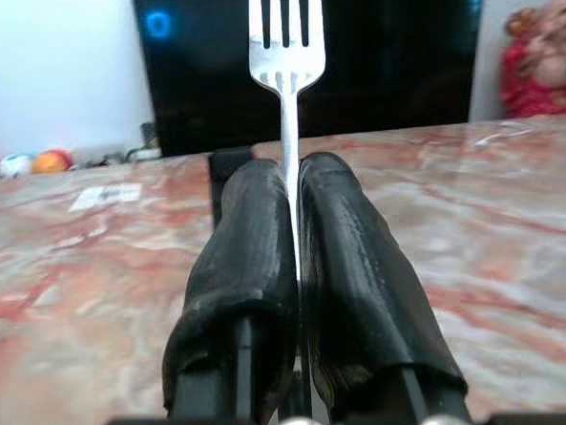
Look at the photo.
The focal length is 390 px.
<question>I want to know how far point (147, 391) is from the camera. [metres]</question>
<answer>Approximately 0.246 metres.</answer>
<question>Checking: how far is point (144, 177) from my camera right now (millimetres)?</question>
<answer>Approximately 687 millimetres.</answer>
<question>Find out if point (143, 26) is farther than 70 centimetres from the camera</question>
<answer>Yes.</answer>
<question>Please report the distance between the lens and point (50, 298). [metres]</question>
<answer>Approximately 0.348 metres.</answer>
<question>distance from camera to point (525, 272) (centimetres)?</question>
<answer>Approximately 32.7 centimetres.</answer>
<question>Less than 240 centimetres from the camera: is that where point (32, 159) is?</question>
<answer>Yes.</answer>
